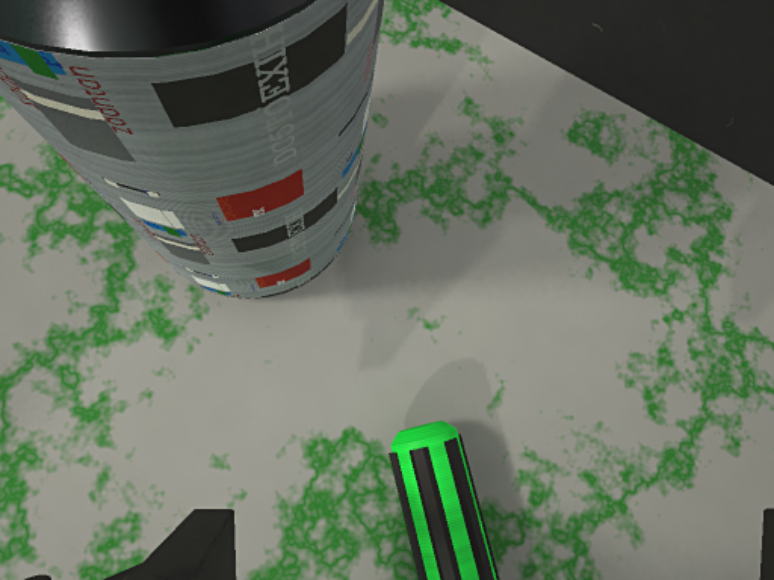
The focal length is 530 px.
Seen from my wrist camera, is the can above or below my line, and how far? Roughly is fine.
Up by 8cm
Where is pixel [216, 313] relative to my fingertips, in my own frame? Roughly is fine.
Left by 8cm, up by 4cm, forward by 7cm
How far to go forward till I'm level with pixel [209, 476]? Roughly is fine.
Around 5cm
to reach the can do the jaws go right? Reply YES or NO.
NO
